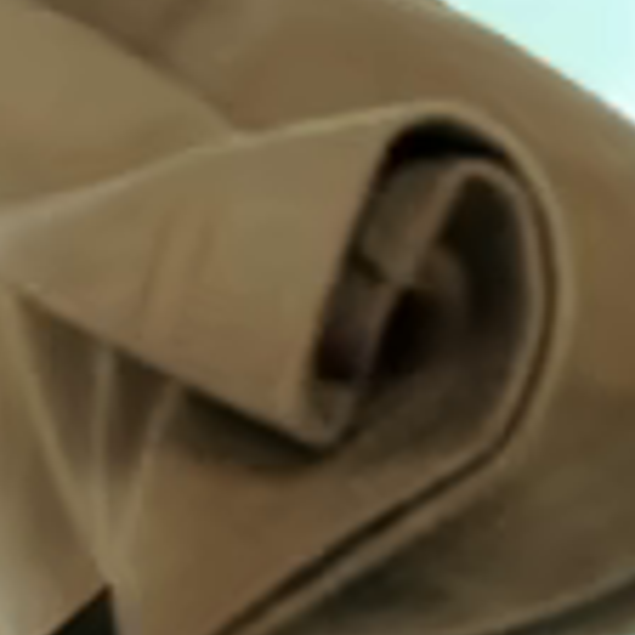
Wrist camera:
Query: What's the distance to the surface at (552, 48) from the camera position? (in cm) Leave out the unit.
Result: 31.9
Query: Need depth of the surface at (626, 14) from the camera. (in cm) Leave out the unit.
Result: 31.2
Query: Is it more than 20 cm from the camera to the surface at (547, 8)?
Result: yes
